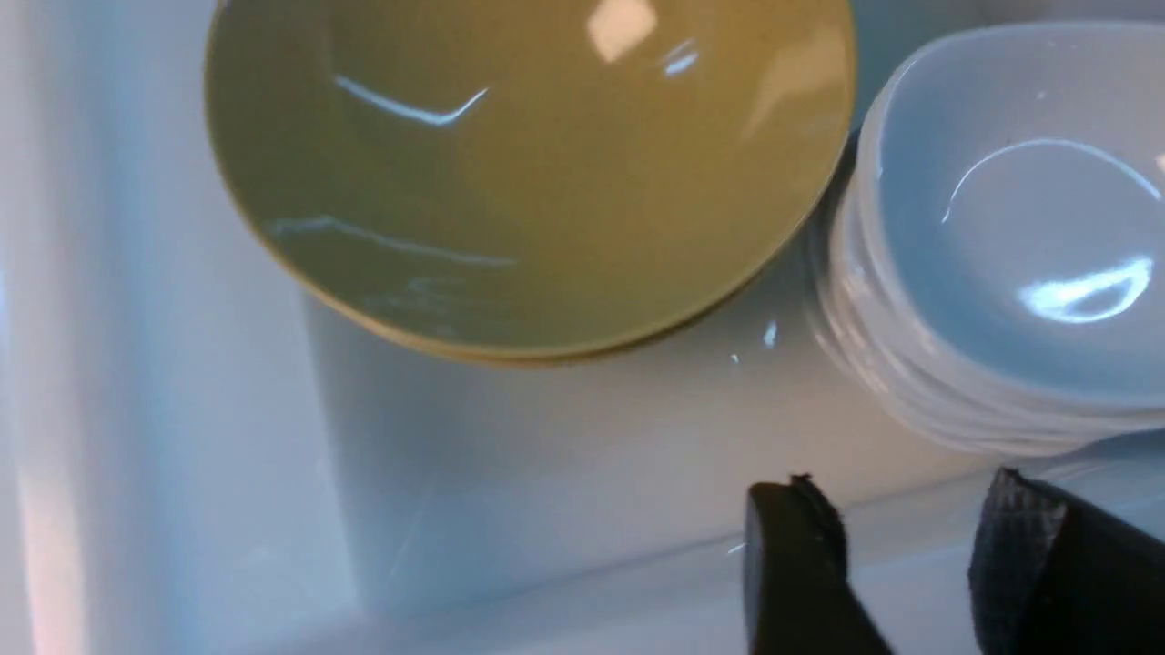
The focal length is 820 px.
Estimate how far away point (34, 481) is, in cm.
38.1
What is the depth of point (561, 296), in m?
0.312
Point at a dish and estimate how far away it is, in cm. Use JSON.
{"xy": [523, 171], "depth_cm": 35.3}
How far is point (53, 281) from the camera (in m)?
0.407
